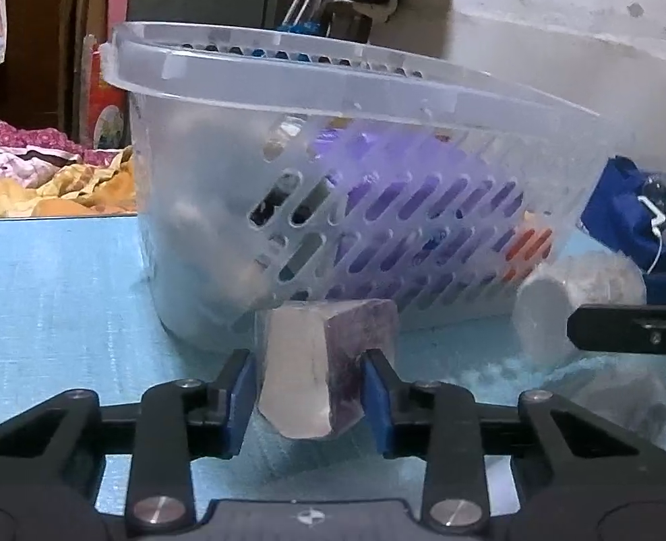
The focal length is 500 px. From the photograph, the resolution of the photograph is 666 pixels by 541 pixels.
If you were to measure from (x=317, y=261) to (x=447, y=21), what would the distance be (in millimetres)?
1242

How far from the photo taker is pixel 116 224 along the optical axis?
30.2 cm

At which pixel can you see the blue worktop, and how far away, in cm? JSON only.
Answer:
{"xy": [3, 308], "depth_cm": 20.7}

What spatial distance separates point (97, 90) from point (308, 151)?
2.379 meters

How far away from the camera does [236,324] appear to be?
0.689ft

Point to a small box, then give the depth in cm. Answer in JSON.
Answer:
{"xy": [327, 369], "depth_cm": 15.1}

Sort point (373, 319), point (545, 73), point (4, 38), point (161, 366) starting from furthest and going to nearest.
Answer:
point (4, 38) > point (545, 73) > point (161, 366) > point (373, 319)

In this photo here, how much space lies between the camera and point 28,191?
32.30 inches

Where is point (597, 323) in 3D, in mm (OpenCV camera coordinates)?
(102, 21, 175)

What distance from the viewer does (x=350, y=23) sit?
1.548m

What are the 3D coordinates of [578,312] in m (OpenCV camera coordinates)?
(0.097, 0.017, 0.182)

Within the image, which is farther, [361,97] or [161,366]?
[161,366]

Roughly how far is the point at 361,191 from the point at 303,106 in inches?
2.00

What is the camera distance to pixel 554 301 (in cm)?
19.9

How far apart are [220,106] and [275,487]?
5.09 inches

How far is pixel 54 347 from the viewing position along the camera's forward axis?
195 millimetres

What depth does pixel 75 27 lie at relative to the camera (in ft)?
6.489

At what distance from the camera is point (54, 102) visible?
6.289ft

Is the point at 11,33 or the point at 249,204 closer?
the point at 249,204
